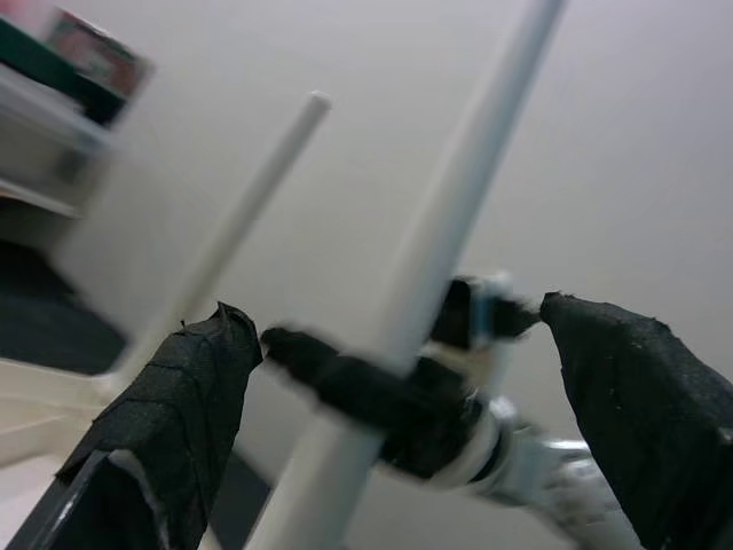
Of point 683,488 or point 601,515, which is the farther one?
point 601,515

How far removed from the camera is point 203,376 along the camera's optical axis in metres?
0.07

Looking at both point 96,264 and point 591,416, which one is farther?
point 96,264

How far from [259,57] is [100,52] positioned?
27.3 centimetres

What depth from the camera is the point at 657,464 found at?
0.07 m

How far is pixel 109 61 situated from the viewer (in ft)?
2.54

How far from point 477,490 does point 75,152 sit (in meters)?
0.79

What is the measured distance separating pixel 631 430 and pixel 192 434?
0.07 meters

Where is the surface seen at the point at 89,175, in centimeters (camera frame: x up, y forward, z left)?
(16.7, 77.9, 47.2)

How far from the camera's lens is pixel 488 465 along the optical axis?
0.23m

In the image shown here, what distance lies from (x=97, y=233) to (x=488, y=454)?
757 mm

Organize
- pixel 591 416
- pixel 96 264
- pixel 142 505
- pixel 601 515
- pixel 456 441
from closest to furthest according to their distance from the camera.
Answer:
pixel 142 505 → pixel 591 416 → pixel 456 441 → pixel 601 515 → pixel 96 264

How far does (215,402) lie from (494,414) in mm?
181

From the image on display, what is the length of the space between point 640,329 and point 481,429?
15.8 centimetres

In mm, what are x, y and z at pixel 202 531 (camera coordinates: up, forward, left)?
(-41, 76, 28)

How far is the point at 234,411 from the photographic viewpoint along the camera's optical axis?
8.7cm

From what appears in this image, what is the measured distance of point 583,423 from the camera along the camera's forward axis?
8.8 cm

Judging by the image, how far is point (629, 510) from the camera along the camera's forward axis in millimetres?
76

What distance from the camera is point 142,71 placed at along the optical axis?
772mm

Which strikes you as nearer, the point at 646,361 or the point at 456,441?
the point at 646,361

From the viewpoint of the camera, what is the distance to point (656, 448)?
68 mm

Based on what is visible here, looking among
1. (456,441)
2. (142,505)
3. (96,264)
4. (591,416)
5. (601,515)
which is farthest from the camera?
(96,264)

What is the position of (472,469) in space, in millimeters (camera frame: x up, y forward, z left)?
(-93, 227, -47)
